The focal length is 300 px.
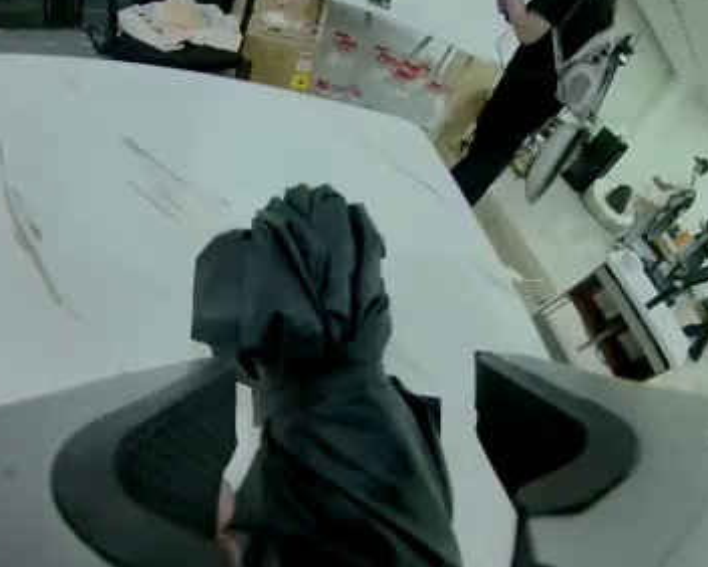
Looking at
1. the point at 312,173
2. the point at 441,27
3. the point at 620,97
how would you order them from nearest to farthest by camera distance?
the point at 312,173 → the point at 441,27 → the point at 620,97

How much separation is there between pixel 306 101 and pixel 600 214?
4772mm

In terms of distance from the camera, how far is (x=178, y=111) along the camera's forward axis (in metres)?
0.260

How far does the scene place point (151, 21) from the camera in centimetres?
75.3

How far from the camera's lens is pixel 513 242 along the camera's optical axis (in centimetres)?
217.4

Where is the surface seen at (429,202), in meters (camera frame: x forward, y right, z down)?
(0.335, 0.088, -0.093)

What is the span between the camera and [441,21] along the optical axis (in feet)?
5.604

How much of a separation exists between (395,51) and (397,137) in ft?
5.807

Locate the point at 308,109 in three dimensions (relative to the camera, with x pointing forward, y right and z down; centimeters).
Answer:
(34.5, -6.1, -22.2)

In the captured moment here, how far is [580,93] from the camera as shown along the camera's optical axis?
0.753 metres

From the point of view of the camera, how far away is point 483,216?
2.230 meters

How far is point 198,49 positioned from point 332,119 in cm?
100.1

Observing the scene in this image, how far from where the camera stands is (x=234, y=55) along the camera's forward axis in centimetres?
91.9

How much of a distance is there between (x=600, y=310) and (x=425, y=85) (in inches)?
66.25

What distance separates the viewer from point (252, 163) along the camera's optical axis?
27.0 centimetres

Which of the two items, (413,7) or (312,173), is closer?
(312,173)

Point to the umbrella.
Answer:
(314, 383)

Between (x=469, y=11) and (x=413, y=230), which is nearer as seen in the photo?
(x=413, y=230)
